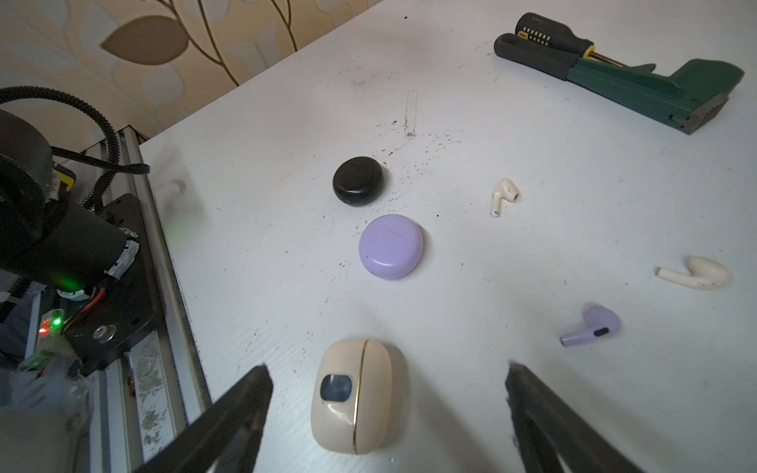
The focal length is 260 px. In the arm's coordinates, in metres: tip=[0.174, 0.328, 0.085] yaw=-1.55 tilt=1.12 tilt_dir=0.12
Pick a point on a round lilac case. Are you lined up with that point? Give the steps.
Round lilac case: at (391, 245)
Spot straight below the gripper: (413, 407)
Error right in the picture ≈ -0.008 m
Error up in the picture ≈ 0.092 m
Picture right, in the arm's axes = (cos(yaw), sin(yaw)) = (cos(-1.55), sin(-1.55)) = (0.021, -1.000)
Picture up, in the arm's axes = (-sin(yaw), cos(yaw)) = (1.000, 0.021)
Move = error right × picture right + error up × picture up = -0.008 × (0.021, -1.000) + 0.092 × (1.000, 0.021) = (0.092, 0.010) m
Goal = tip + move = (0.174, 0.328) + (0.092, 0.010) = (0.266, 0.338) m
Length of the move = √(0.092² + 0.010²) = 0.093 m
Lined up (within 0.02 m)? 0.093 ≥ 0.02, so no
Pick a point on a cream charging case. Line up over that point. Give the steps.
Cream charging case: at (352, 393)
Spot straight below the gripper: (413, 407)
Error right in the picture ≈ -0.029 m
Error up in the picture ≈ 0.004 m
Picture right, in the arm's axes = (cos(yaw), sin(yaw)) = (cos(-1.55), sin(-1.55)) = (0.021, -1.000)
Picture up, in the arm's axes = (-sin(yaw), cos(yaw)) = (1.000, 0.021)
Move = error right × picture right + error up × picture up = -0.029 × (0.021, -1.000) + 0.004 × (1.000, 0.021) = (0.003, 0.029) m
Goal = tip + move = (0.174, 0.328) + (0.003, 0.029) = (0.177, 0.357) m
Length of the move = √(0.003² + 0.029²) = 0.029 m
Lined up before moving (within 0.02 m)? 0.029 ≥ 0.02, so no
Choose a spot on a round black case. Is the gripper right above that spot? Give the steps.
Round black case: at (358, 180)
Spot straight below the gripper: (413, 407)
Error right in the picture ≈ -0.038 m
Error up in the picture ≈ 0.163 m
Picture right, in the arm's axes = (cos(yaw), sin(yaw)) = (cos(-1.55), sin(-1.55)) = (0.021, -1.000)
Picture up, in the arm's axes = (-sin(yaw), cos(yaw)) = (1.000, 0.021)
Move = error right × picture right + error up × picture up = -0.038 × (0.021, -1.000) + 0.163 × (1.000, 0.021) = (0.162, 0.041) m
Goal = tip + move = (0.174, 0.328) + (0.162, 0.041) = (0.336, 0.369) m
Length of the move = √(0.162² + 0.041²) = 0.167 m
Lined up (within 0.02 m)? 0.167 ≥ 0.02, so no
